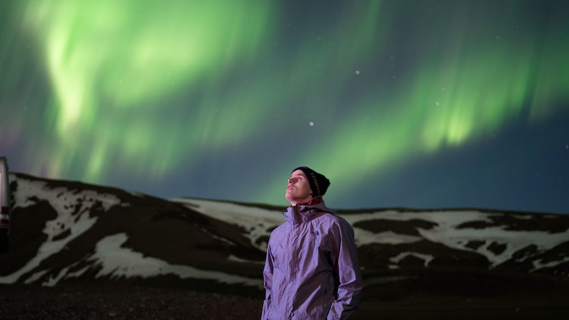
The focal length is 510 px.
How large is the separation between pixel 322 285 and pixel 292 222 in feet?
2.08

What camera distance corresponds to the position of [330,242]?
4.30 meters

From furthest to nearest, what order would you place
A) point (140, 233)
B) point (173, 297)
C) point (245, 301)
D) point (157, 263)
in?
point (140, 233)
point (157, 263)
point (245, 301)
point (173, 297)

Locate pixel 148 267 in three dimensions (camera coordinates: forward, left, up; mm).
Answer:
(54406, 14354, -11327)

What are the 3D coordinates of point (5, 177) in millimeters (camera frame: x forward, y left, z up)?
(14102, 7650, -482)

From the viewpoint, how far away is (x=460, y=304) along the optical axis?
157ft

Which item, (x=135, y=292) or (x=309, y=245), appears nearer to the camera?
(x=309, y=245)

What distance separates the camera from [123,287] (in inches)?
1363

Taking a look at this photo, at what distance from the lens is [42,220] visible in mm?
78375

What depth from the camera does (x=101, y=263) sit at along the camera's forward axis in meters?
58.5

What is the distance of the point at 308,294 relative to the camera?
4254mm

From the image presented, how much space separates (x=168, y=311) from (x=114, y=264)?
3724 cm

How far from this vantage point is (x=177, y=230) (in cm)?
7019

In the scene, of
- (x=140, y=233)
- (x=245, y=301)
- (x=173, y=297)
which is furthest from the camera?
(x=140, y=233)

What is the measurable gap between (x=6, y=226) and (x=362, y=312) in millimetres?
27218

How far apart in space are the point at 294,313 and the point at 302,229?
28.4 inches

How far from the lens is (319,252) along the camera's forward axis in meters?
4.27

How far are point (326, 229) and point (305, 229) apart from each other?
22 cm

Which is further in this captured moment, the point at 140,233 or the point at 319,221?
the point at 140,233

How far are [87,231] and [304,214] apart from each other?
73.6m

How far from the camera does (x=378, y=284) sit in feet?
174

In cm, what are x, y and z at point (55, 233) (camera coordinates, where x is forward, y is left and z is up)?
(7406, 3300, -1052)

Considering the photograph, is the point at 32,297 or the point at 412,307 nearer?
the point at 32,297
